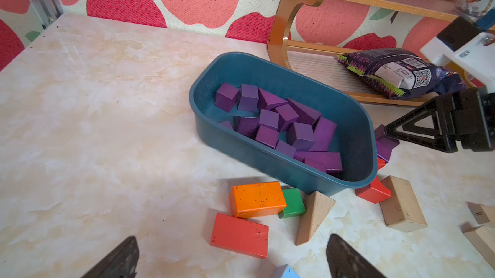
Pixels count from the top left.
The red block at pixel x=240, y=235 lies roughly 11.2 centimetres from the fingertips.
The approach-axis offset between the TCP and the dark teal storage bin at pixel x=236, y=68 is 26.7 centimetres.
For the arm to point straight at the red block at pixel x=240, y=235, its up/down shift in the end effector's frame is 8.7 centimetres down.
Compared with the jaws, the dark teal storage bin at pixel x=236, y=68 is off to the right.
